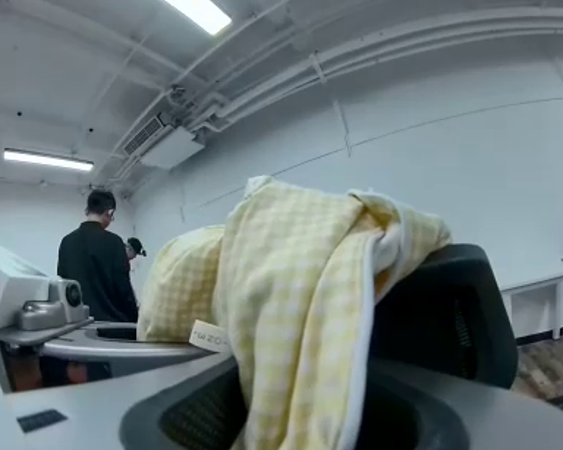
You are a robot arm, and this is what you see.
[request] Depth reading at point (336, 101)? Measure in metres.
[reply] about 2.03 meters
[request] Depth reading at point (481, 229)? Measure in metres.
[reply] about 1.37 meters
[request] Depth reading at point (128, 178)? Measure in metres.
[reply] about 3.59 meters
